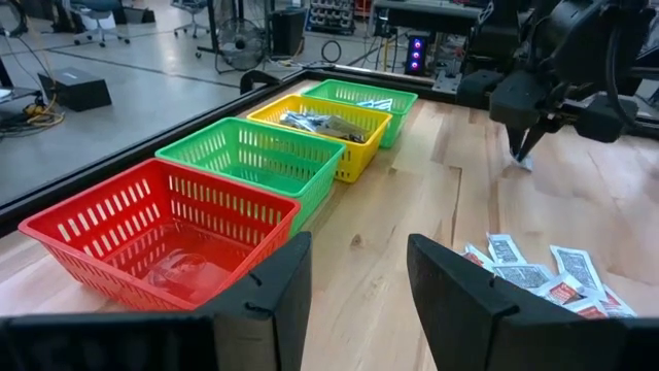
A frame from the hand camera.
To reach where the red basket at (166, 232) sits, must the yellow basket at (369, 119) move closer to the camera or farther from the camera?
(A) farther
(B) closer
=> B
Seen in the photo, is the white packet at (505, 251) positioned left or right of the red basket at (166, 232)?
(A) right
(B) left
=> A
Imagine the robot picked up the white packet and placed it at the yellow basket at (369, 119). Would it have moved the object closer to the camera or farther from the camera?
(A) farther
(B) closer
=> A
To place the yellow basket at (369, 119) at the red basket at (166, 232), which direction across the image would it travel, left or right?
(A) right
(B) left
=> B
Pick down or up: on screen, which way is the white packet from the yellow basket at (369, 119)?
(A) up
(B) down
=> B
